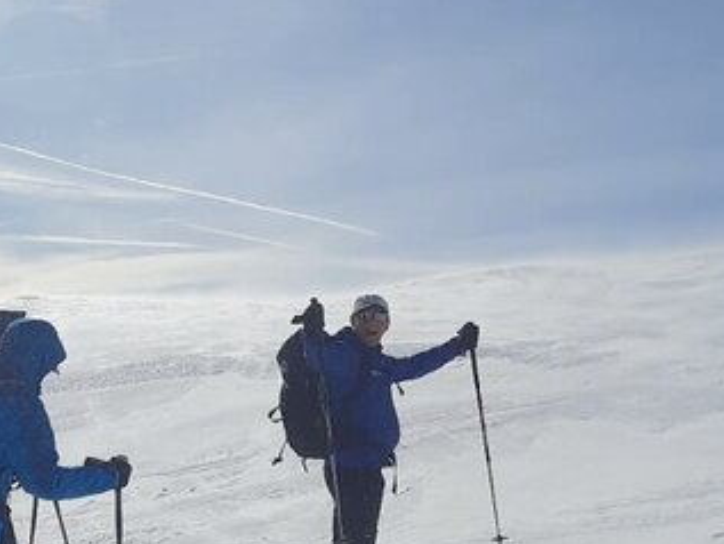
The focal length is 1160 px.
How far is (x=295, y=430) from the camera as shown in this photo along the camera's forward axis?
19.9 feet

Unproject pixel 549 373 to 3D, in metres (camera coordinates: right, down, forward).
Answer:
(3.06, 1.67, 18.83)

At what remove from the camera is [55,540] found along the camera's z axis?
430 inches

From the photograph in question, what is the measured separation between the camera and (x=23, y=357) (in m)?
4.80

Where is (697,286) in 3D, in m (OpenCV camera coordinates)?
(8.06, 0.36, 27.56)

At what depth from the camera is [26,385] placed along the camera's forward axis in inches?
189

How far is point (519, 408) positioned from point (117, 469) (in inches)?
464

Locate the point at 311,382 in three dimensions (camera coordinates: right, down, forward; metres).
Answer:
(-0.26, 0.58, 6.08)

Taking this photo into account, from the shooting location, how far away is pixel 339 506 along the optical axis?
6.13 m

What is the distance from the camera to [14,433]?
4.71 m

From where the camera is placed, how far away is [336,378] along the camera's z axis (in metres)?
6.15

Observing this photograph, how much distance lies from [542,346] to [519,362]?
1.59 meters

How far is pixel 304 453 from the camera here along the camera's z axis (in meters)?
6.11

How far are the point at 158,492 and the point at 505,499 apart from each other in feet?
13.0

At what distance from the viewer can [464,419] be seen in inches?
613

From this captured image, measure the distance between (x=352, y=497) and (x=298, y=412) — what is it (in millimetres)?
555

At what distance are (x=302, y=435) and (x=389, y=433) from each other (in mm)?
495

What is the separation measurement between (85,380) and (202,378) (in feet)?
6.90
